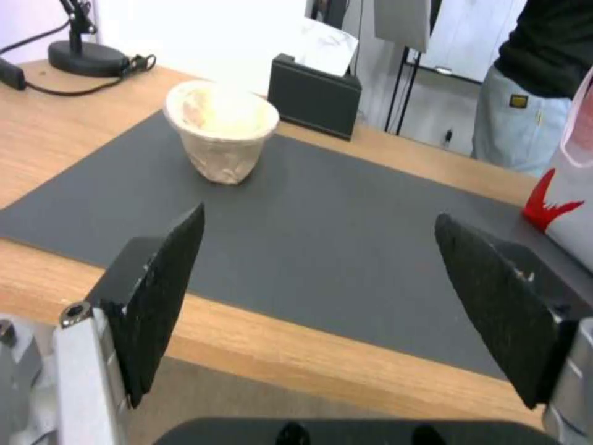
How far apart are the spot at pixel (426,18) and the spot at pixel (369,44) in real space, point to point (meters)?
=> 1.144 meters
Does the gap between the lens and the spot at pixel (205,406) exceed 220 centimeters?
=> No
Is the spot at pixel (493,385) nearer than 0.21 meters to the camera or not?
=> No
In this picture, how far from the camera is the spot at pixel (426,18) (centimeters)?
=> Approximately 153.1 centimeters.
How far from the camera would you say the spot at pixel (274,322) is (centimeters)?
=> It's roughly 26.8 centimeters from the lens.
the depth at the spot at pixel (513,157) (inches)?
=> Somewhere near 42.5 inches.
